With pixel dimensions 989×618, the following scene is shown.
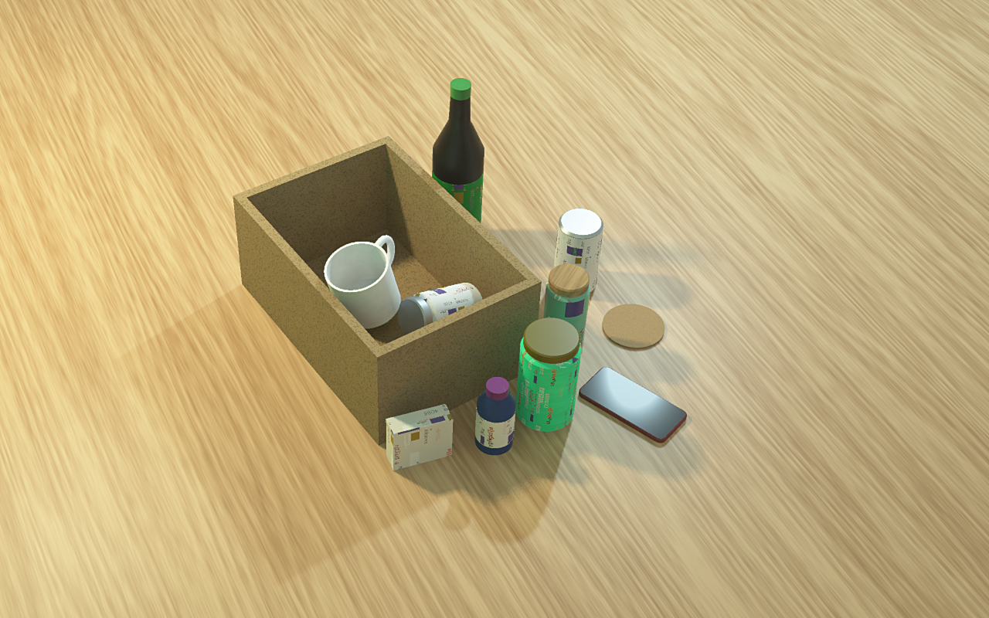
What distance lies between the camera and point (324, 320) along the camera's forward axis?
194.6cm

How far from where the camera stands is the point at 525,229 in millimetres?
2293

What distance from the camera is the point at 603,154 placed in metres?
2.439

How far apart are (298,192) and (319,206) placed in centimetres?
5.3

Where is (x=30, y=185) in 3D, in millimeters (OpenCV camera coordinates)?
(-737, -196, 2316)

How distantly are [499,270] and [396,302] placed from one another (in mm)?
153

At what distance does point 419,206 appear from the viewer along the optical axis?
2144 mm

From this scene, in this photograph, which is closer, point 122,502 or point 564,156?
point 122,502

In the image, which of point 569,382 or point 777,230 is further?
point 777,230

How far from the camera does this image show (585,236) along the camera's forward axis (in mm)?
2103

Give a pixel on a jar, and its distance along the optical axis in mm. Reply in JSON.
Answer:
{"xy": [568, 296], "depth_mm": 2004}

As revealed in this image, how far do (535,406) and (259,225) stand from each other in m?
0.456

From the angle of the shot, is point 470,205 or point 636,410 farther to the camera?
point 470,205

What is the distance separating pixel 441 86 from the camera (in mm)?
2561

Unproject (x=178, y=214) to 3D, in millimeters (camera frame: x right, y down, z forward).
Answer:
(-495, -148, 2282)

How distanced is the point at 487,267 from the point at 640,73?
73.3cm

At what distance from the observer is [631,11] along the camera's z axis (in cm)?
276.3

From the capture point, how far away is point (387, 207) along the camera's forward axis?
2239 mm
